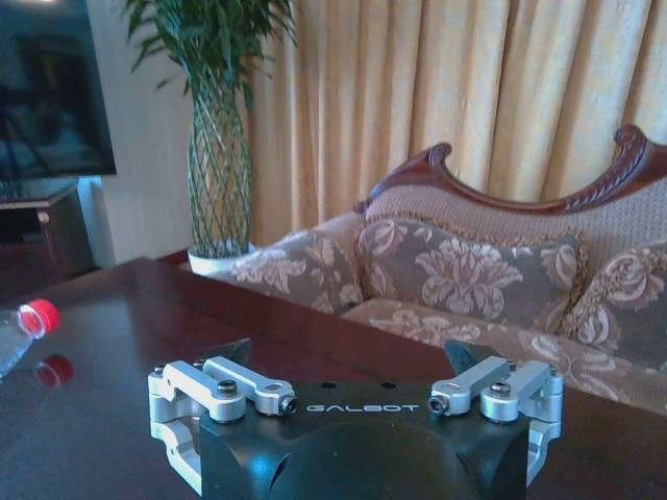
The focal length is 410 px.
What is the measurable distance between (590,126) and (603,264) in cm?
78.8

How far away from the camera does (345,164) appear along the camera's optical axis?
232.3cm

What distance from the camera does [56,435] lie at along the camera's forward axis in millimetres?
290

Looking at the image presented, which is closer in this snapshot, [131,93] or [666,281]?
[666,281]

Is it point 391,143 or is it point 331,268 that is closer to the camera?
point 331,268

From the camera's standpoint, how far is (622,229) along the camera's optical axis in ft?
3.95

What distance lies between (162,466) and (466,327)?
1.07 meters

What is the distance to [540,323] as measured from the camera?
1177 millimetres

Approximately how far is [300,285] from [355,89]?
1374 mm

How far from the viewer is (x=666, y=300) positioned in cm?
99.3

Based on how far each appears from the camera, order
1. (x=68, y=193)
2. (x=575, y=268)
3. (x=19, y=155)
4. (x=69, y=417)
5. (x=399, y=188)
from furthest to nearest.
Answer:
(x=68, y=193) → (x=19, y=155) → (x=399, y=188) → (x=575, y=268) → (x=69, y=417)

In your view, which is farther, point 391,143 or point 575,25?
point 391,143

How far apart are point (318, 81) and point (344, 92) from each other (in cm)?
16.9

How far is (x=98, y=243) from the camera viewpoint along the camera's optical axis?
8.005 ft

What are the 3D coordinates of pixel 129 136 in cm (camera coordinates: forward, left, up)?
(236.8, 116.3, 67.7)

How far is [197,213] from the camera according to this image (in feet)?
6.53

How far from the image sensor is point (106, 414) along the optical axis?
1.020 ft

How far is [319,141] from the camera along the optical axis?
2.30m

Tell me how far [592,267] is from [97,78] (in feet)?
7.42

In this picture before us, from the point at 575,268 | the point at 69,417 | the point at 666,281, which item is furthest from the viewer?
the point at 575,268

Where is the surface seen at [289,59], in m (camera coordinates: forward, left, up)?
(2.257, 0.220, 1.073)

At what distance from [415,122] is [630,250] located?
1.21 metres

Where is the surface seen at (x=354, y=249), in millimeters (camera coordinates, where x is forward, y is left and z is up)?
(1452, -93, 11)
